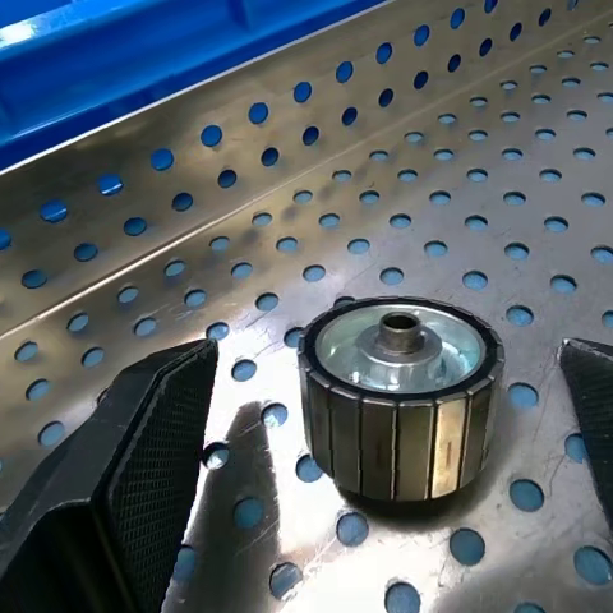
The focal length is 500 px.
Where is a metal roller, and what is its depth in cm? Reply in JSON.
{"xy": [401, 373], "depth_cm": 8.3}
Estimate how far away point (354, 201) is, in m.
0.152
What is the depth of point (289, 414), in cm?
10.9
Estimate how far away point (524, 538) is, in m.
0.088
